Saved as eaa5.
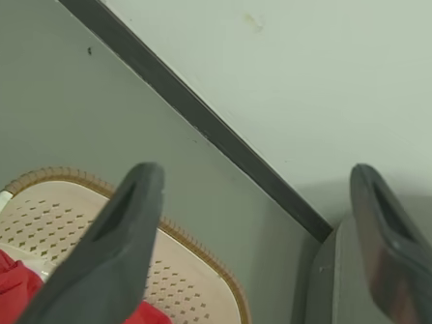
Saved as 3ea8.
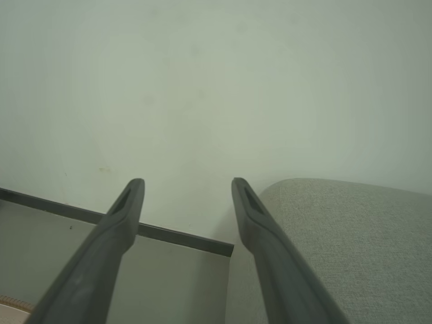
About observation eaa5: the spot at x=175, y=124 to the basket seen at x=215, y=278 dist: 346 mm
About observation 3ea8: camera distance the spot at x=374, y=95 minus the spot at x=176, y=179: -146 mm
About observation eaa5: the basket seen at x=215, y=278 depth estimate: 474 mm
